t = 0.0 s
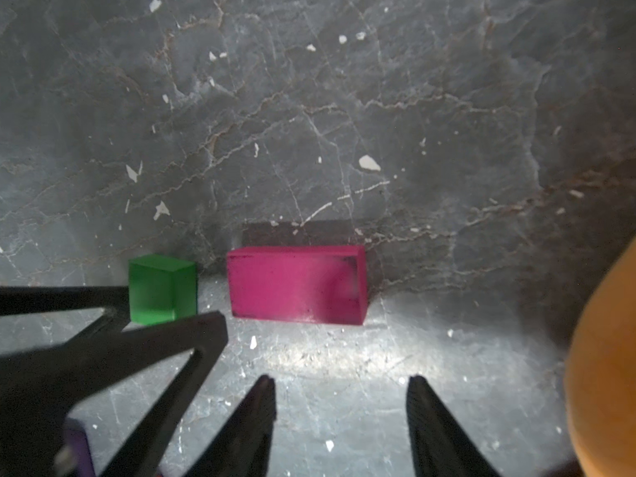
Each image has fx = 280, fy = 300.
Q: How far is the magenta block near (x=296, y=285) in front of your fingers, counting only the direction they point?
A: 1.2 inches
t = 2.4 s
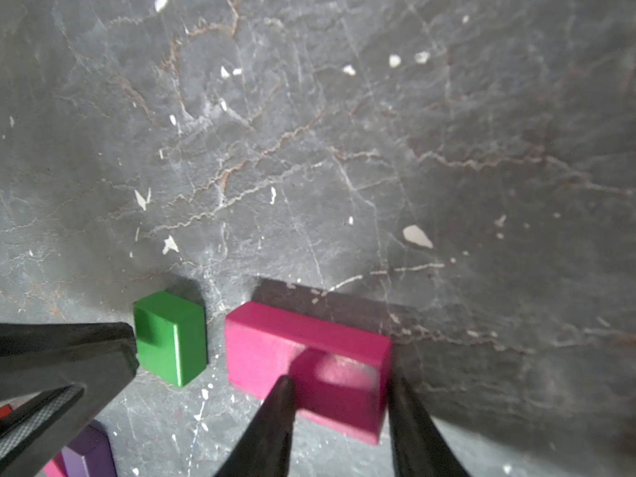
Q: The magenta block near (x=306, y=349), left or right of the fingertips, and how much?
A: 0.5 inches to the left
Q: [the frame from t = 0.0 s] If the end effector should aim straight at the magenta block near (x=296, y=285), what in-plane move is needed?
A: 0.8 inches to the left, then 0.7 inches up
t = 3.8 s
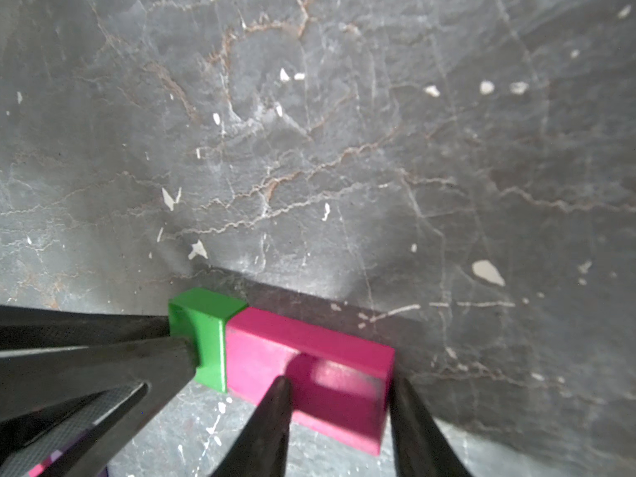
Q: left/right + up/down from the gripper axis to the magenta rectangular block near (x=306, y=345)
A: 0.6 inches to the left, then 0.6 inches up
